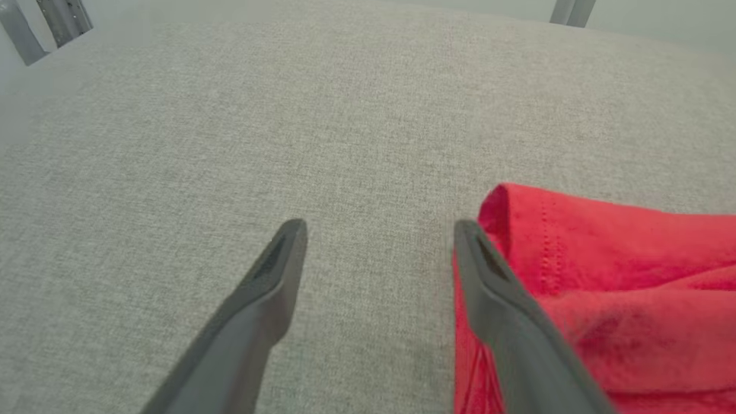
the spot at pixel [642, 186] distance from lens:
19.5 cm.
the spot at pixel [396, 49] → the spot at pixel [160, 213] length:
21.1 cm.
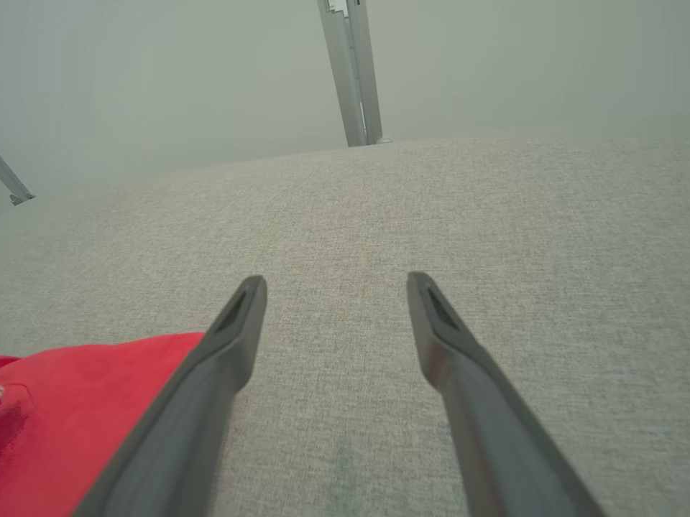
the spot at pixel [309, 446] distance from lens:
15.7 cm.
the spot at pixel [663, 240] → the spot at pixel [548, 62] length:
50.1 cm.
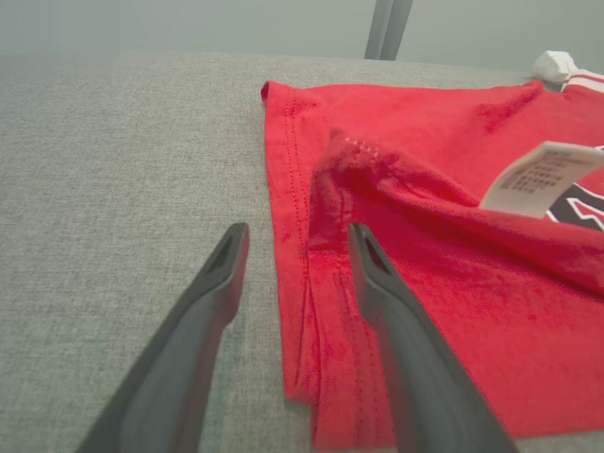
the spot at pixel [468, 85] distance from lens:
27.5 cm.
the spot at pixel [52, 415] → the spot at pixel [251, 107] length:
19.1 cm.
